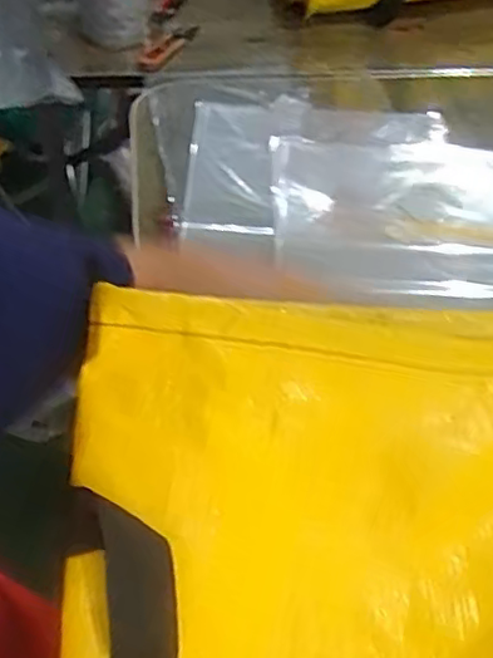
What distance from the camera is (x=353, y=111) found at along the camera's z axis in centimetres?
80.2

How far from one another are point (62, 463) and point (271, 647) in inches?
30.15

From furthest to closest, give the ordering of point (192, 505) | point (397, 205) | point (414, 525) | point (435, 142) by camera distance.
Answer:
point (435, 142) > point (397, 205) > point (414, 525) > point (192, 505)

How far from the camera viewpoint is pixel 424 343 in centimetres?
38.5

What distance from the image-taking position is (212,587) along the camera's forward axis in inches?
12.60

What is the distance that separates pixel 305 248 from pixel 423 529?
0.351 m

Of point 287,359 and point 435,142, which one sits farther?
point 435,142

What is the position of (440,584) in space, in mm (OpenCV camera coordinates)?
(100, 131, 354)

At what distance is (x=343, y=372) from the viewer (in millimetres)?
361

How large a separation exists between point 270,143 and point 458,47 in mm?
356

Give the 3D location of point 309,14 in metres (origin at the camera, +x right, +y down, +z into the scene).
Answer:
(0.079, -0.389, 0.920)

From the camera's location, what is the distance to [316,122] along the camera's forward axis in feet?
2.556

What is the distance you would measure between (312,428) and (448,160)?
0.479 meters

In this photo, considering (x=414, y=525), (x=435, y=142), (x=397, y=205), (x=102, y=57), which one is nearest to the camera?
(x=414, y=525)

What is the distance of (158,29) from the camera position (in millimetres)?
892

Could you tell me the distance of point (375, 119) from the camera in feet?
2.577

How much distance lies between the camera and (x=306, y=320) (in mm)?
362

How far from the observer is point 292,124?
0.775 m

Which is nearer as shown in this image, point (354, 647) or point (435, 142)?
point (354, 647)

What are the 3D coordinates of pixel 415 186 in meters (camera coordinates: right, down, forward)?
(0.165, -0.138, 0.704)

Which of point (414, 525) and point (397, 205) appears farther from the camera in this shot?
point (397, 205)

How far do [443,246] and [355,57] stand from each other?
344 mm

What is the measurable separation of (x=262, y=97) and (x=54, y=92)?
220mm
